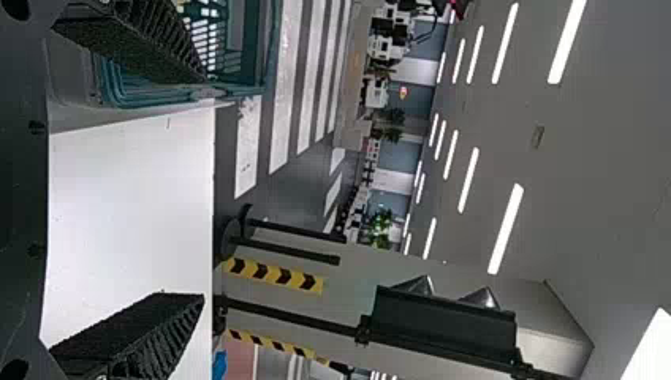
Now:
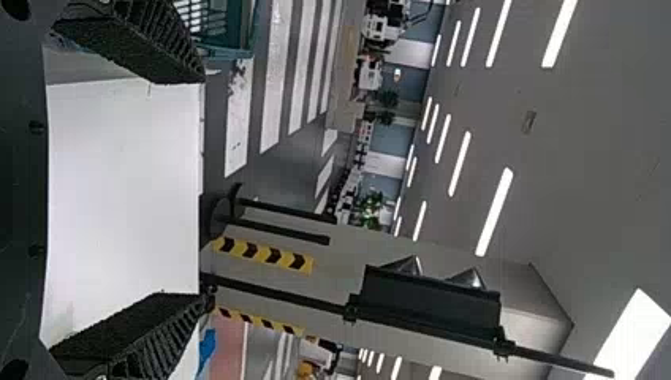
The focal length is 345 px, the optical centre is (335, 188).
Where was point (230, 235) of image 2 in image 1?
[240, 255]
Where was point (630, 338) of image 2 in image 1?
[656, 360]
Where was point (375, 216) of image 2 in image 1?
[385, 233]
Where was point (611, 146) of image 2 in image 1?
[623, 161]
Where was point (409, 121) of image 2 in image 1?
[416, 137]
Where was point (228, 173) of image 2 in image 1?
[238, 194]
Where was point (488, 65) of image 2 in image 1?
[493, 82]
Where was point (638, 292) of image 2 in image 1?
[660, 311]
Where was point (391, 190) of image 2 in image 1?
[400, 207]
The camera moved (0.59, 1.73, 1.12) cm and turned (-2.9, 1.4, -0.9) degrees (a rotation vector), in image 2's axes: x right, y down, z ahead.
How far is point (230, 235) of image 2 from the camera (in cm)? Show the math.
Same point in image 1: (240, 255)
Lens distortion: small
Corrected for the turn = (240, 255) rotated by (2.9, -1.4, 0.9) degrees = (231, 236)
Disparity in x = 231 - 230 = 1 px, too small to triangulate
Depth ~ 277.1 cm
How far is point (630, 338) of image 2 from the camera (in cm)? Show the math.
Same point in image 1: (656, 360)
Lens distortion: small
Corrected for the turn = (656, 360) rotated by (2.9, -1.4, 0.9) degrees = (631, 340)
Disparity in y = 340 - 338 = 2 px, too small to triangulate
Depth ~ 188.7 cm
